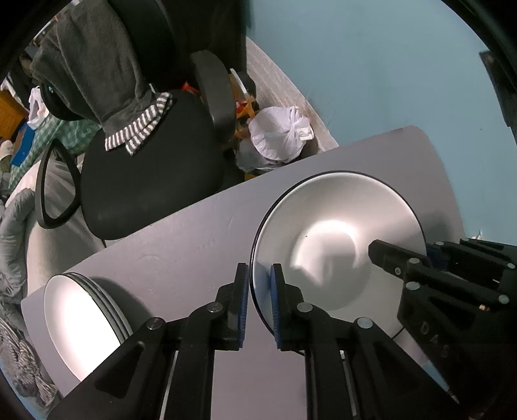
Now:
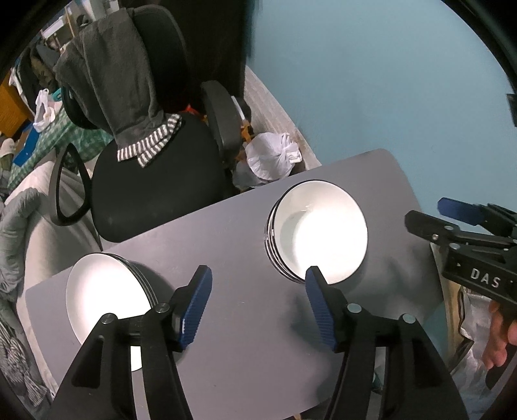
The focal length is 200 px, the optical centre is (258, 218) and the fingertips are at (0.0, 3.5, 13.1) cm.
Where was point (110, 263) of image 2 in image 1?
[73, 287]
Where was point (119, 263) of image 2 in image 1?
[80, 288]
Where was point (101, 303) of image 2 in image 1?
[79, 327]
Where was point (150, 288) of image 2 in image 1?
[116, 313]
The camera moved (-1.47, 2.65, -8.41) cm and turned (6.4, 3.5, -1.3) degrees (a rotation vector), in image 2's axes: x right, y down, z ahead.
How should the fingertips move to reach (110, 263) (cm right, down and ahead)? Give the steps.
In image 1: (73, 287)
Lens distortion: too large to triangulate
Estimated depth ≈ 20.7 cm
Right of the camera ≈ -19.7 cm
Down from the camera ≈ 6.0 cm
From the fingertips = (right, down, depth) - fingertips = (-19.7, 6.0, 20.7) - (0.0, 3.5, 13.1) = (-19.7, 2.5, 7.6) cm
Would the fingertips close on that exact spot? no
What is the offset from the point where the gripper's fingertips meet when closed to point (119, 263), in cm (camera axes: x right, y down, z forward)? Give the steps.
In image 1: (80, 288)
Lens distortion: too large to triangulate
Estimated depth ≈ 20.3 cm
Right of the camera ≈ -17.6 cm
Down from the camera ≈ 5.8 cm
From the fingertips = (right, down, depth) - fingertips = (-17.6, 5.8, 20.3) - (0.0, 3.5, 13.1) = (-17.6, 2.3, 7.2) cm
Would the fingertips close on that exact spot? no
